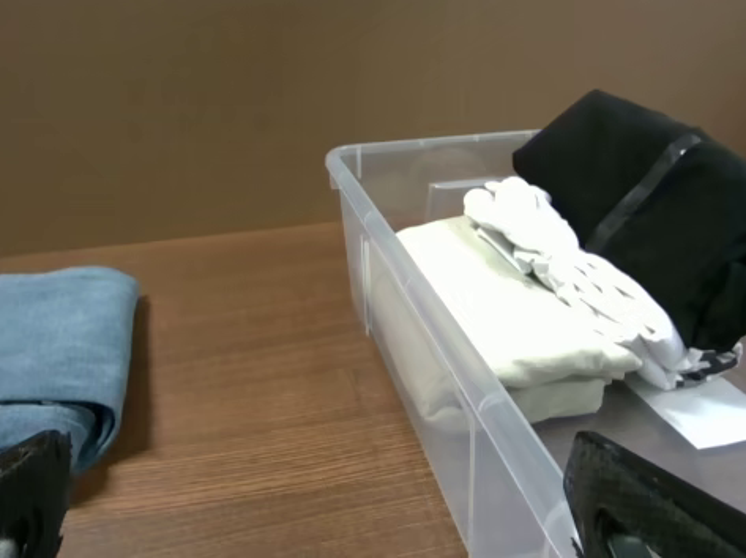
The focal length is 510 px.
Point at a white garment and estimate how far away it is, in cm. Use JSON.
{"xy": [522, 226], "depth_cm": 38.1}
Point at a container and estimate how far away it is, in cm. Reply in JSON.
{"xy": [404, 180], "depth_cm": 44.4}
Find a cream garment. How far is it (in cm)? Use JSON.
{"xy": [554, 361], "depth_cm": 28.8}
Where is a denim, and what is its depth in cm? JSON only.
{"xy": [3, 368], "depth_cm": 33.0}
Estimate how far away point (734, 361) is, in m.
0.32
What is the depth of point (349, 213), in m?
0.37
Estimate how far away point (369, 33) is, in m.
0.54
